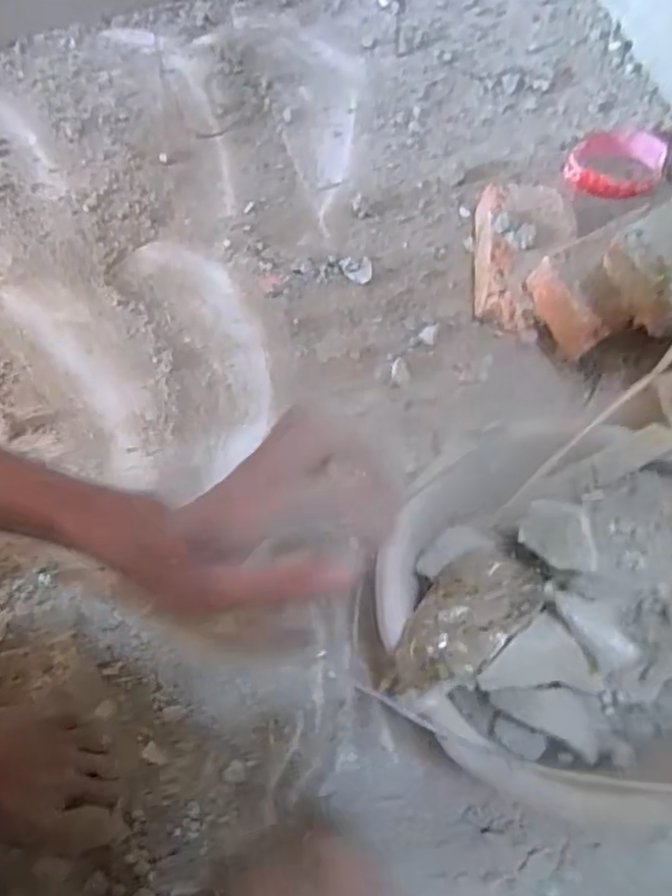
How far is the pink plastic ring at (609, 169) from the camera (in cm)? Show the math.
Endpoints: (564, 165), (666, 165)
Actual size: about 10.9 cm
Size in the image = 666 - 564 = 102 px
Focal length: about 660 px
Distance from the camera = focal length * actual size / size in the image = 660 * 10.9 / 102 = 70.5 cm
